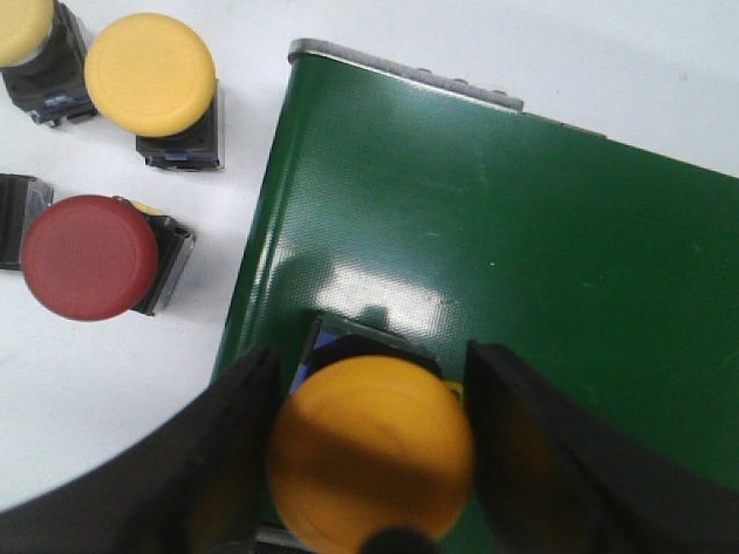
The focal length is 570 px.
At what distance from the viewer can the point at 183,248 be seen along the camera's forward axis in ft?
0.748

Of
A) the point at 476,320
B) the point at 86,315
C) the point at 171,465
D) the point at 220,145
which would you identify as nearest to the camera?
the point at 171,465

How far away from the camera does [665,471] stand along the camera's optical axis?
75 millimetres

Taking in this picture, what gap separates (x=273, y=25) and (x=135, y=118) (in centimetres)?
10.4

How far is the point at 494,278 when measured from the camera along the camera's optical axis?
19.7cm

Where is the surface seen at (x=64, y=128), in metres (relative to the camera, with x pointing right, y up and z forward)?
(-0.128, 0.063, 0.241)

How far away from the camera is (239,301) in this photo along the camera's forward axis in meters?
0.188

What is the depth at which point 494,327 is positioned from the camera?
0.646 ft

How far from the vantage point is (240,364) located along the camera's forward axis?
4.37 inches

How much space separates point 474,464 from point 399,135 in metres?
0.114

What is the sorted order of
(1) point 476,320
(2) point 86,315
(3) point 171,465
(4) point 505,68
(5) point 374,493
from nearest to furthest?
(3) point 171,465 → (5) point 374,493 → (2) point 86,315 → (1) point 476,320 → (4) point 505,68

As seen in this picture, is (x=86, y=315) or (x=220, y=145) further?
(x=220, y=145)

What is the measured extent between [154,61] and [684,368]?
0.206m

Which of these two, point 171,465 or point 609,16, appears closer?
point 171,465

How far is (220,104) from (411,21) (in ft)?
0.321

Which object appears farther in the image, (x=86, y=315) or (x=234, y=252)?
(x=234, y=252)

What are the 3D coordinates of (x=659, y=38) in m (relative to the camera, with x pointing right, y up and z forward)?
(0.144, 0.118, 0.281)

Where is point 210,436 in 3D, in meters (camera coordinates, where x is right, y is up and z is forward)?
(-0.023, -0.023, 0.083)

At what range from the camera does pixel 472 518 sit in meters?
0.196

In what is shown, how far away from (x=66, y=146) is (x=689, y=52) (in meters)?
0.295

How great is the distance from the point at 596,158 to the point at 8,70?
202 mm

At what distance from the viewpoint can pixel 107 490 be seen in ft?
0.227

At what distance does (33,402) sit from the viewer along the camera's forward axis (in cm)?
24.2
